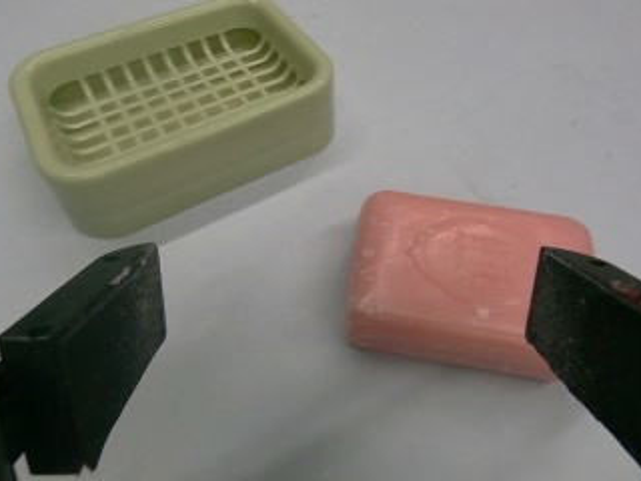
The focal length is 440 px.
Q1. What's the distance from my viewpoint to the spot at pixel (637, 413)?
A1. 0.07 m

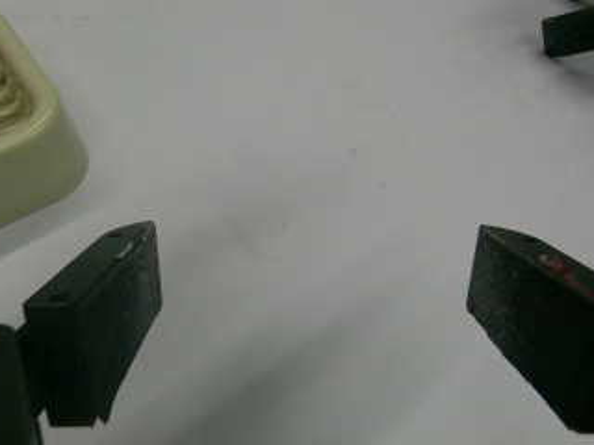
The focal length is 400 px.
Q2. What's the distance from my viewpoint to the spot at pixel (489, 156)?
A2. 0.21 m

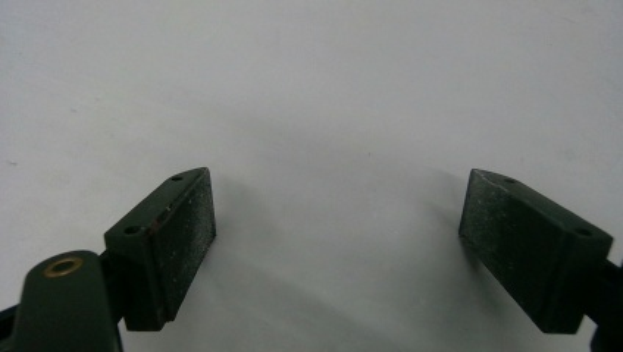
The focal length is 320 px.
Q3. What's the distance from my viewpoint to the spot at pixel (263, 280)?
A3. 0.10 m

